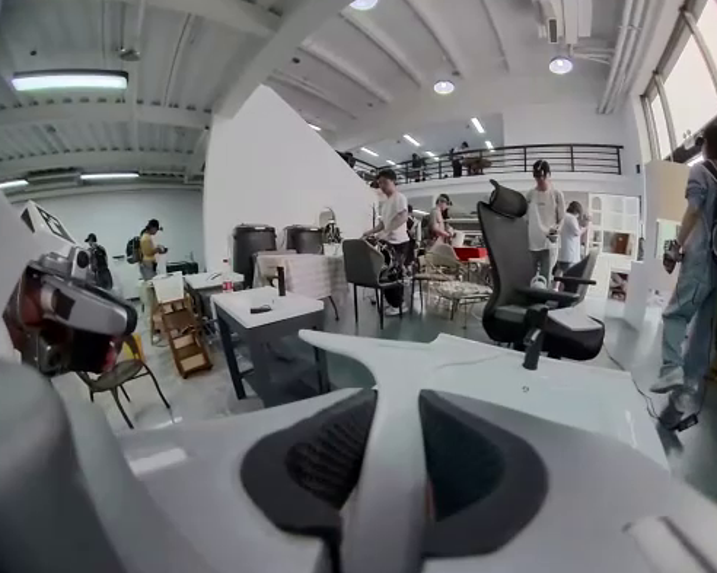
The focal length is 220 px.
Work out how far the point at 522,231 is from the camera's viewpoint. 1.06 meters
What's farther from the viewpoint: the point at 298,152 or the point at 427,91? The point at 427,91
Tell me the distance from the camera to the point at 287,142. 3.42 meters
Of the point at 576,296 and the point at 391,88, which one is farther from the camera? The point at 391,88
